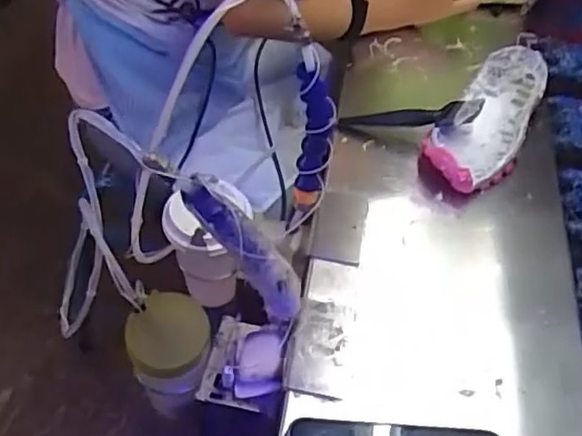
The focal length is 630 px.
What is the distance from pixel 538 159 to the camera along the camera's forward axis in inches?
28.09

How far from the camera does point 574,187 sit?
74.2 cm

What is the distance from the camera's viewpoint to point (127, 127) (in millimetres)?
877

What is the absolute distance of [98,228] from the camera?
1.868ft

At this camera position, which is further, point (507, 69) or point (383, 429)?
point (507, 69)

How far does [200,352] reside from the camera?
0.558m

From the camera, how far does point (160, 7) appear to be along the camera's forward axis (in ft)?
2.729

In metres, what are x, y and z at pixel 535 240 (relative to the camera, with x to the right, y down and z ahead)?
(0.245, 0.023, 0.651)

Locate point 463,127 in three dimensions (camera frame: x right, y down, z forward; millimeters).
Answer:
(188, -99, 704)

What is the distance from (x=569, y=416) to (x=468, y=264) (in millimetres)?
161

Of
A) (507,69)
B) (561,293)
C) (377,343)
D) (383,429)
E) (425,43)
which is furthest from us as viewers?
(425,43)

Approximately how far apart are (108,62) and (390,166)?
1.350ft

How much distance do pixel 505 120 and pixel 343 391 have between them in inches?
15.33

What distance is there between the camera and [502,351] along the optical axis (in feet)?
1.822

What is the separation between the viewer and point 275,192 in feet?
2.795

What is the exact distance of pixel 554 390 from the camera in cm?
53.2

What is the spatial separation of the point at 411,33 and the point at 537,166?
0.887 feet

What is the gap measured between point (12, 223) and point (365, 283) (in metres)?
1.367

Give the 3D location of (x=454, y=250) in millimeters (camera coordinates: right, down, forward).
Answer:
(159, 32, 629)

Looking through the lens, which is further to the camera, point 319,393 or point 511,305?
point 511,305

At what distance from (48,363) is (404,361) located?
1.045 m

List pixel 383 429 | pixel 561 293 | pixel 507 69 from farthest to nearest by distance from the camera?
pixel 507 69
pixel 561 293
pixel 383 429
